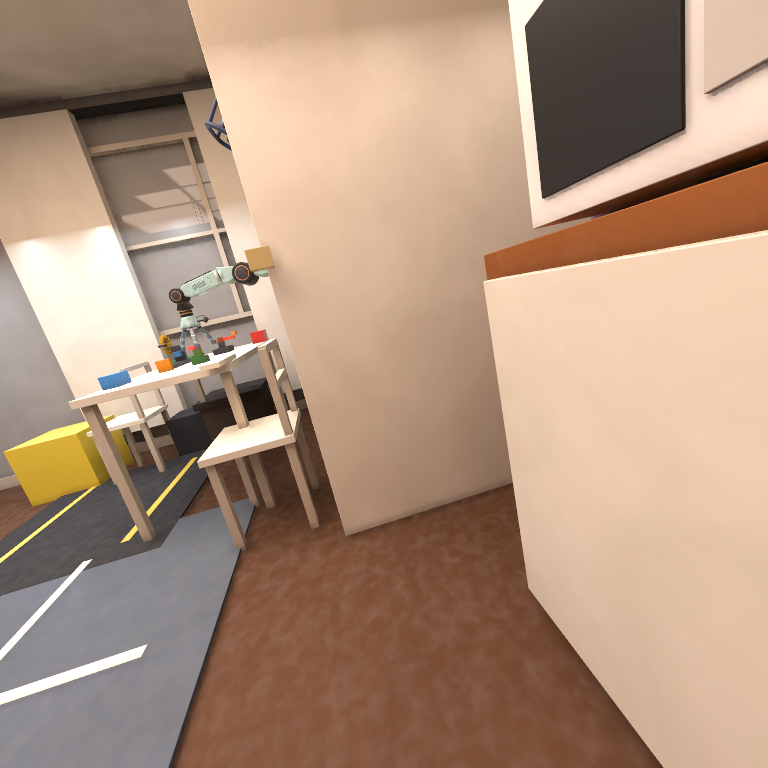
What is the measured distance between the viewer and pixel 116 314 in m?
2.709

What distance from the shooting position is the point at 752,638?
0.335 meters

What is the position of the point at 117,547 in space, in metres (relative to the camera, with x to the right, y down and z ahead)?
(-1.227, 0.752, 1.590)

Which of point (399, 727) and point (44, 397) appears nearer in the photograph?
point (399, 727)

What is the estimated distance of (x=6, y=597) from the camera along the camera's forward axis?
4.642 ft

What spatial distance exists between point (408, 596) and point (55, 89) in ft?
12.547

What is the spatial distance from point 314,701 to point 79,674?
735 millimetres

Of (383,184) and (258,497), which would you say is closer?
(383,184)

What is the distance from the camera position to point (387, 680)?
0.803 metres

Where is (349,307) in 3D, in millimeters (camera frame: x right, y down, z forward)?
(-116, -256, 1157)

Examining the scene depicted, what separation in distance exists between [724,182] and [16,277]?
3.991 metres

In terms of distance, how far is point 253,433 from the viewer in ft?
4.745

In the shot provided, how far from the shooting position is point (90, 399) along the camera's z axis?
4.604 feet

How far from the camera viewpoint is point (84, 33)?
2.046m

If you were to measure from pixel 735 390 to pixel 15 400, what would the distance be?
4.202 m

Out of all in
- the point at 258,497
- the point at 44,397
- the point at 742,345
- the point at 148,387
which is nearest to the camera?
the point at 742,345

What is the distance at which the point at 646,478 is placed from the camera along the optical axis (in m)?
0.410

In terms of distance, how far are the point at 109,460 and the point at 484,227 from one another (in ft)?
5.831

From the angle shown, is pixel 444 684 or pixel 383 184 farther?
pixel 383 184

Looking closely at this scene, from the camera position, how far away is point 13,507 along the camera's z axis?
2.456 metres

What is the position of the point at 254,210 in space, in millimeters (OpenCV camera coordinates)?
(-393, -526, 1047)

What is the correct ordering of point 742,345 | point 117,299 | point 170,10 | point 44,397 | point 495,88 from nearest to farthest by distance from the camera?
point 742,345 → point 495,88 → point 170,10 → point 117,299 → point 44,397

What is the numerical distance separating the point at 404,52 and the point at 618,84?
0.926 meters
